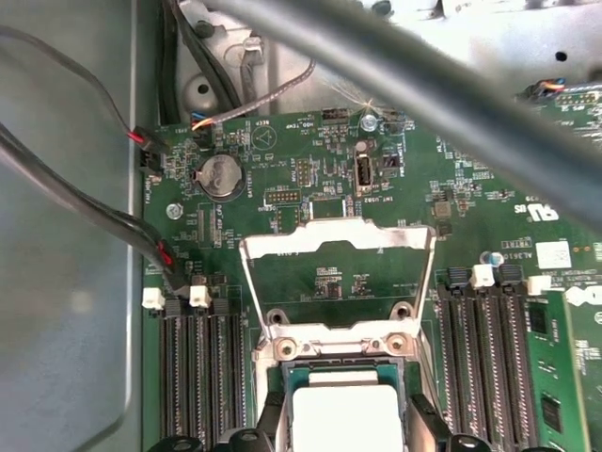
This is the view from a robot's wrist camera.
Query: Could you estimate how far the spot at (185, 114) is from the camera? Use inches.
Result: The spot at (185, 114) is at a depth of 7.9 inches.
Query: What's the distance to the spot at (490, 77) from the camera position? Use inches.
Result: From where the picture was taken, the spot at (490, 77) is about 7.4 inches away.
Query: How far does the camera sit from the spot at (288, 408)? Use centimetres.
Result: The estimated depth of the spot at (288, 408) from the camera is 15.1 centimetres.
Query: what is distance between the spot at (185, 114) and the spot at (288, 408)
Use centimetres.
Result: The 3D distance between the spot at (185, 114) and the spot at (288, 408) comes to 15.5 centimetres.
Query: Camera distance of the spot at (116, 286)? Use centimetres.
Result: From the viewpoint of this photo, the spot at (116, 286) is 15.8 centimetres away.
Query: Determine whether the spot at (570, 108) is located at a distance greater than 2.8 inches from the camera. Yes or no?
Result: yes
